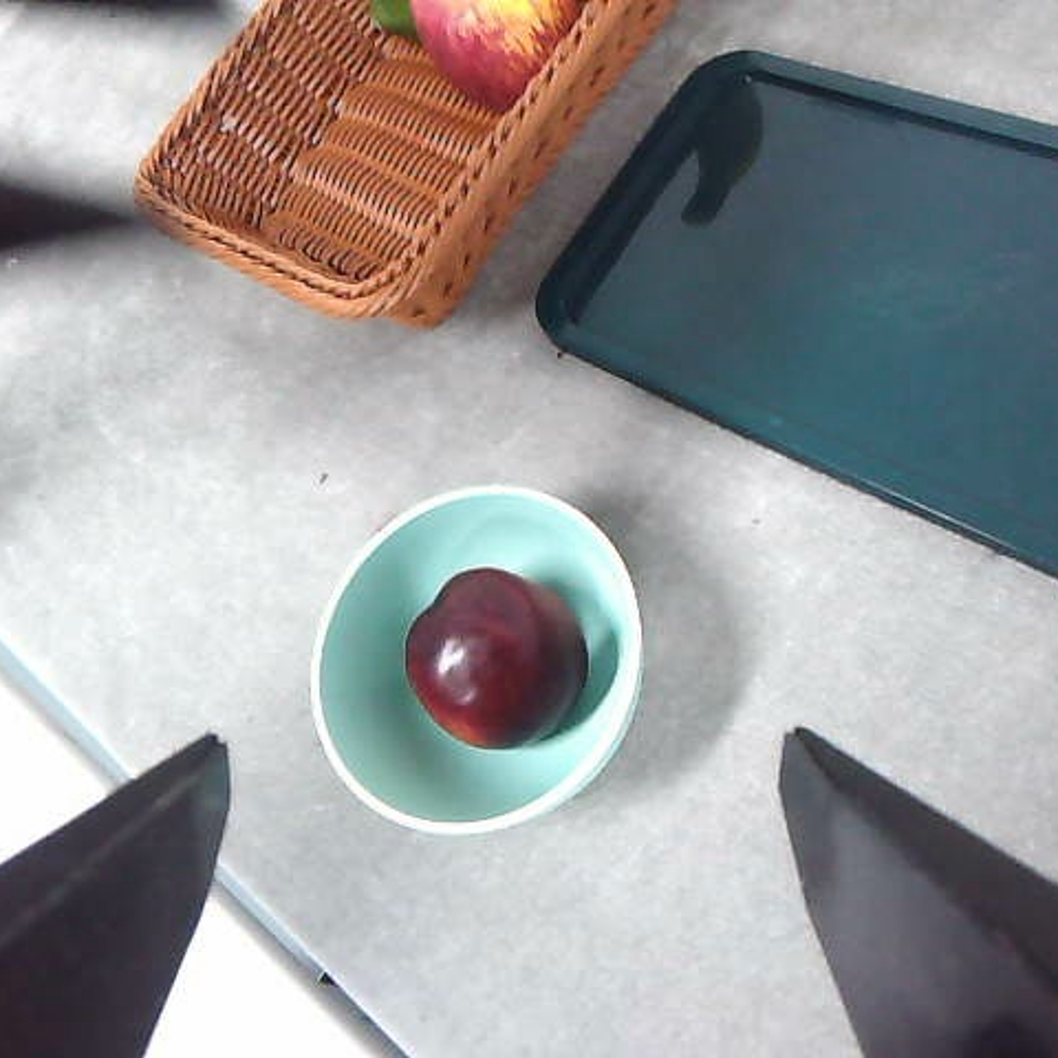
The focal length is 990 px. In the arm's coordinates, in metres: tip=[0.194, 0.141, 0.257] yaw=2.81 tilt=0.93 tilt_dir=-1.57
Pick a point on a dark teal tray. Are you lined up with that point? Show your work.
Dark teal tray: pixel (924, 296)
Where the gripper would land if it went straight down: (794, 943)
Offset right in the picture: about 0.078 m
Offset up in the picture: about 0.225 m
Picture right, in the arm's axes = (cos(yaw), sin(yaw)) = (cos(2.81), sin(2.81)) = (-0.946, 0.326)
Picture up, in the arm's axes = (-sin(yaw), cos(yaw)) = (-0.326, -0.946)
Move = offset right * picture right + offset up * picture up = 0.078 * (-0.946, 0.326) + 0.225 * (-0.326, -0.946) = (-0.147, -0.187) m
Goal = tip + move = (0.194, 0.141) + (-0.147, -0.187) = (0.047, -0.046) m
Length of the move = sqrt((-0.147)^2 + (-0.187)^2) = 0.238 m
Lined up (within 0.02 m)? 0.238 >= 0.02, so no
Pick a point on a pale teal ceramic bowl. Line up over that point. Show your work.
Pale teal ceramic bowl: pixel (426, 781)
Where the gripper would land if it went straight down: (794, 943)
Offset right in the picture: about -0.111 m
Offset up in the picture: about 0.050 m
Picture right, in the arm's axes = (cos(yaw), sin(yaw)) = (cos(2.81), sin(2.81)) = (-0.946, 0.326)
Picture up, in the arm's axes = (-sin(yaw), cos(yaw)) = (-0.326, -0.946)
Move = offset right * picture right + offset up * picture up = -0.111 * (-0.946, 0.326) + 0.050 * (-0.326, -0.946) = (0.089, -0.083) m
Goal = tip + move = (0.194, 0.141) + (0.089, -0.083) = (0.283, 0.058) m
Length of the move = sqrt(0.089^2 + (-0.083)^2) = 0.122 m
Lined up already (within 0.02 m)? 0.122 >= 0.02, so no
